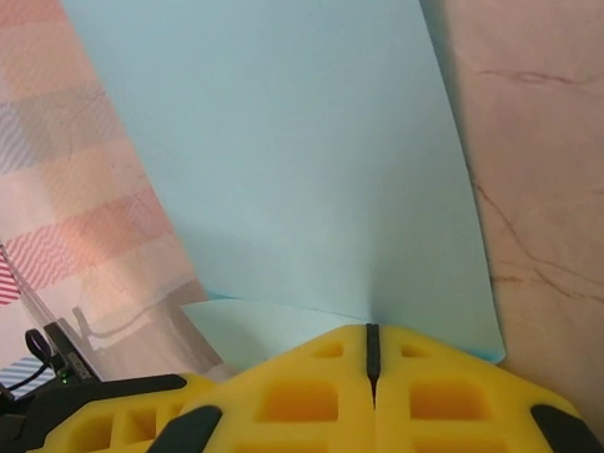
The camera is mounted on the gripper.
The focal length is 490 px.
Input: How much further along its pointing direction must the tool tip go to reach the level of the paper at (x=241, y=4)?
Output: 18 mm
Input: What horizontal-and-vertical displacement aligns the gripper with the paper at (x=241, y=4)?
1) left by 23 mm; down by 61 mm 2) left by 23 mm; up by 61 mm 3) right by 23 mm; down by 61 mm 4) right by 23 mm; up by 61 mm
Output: 2
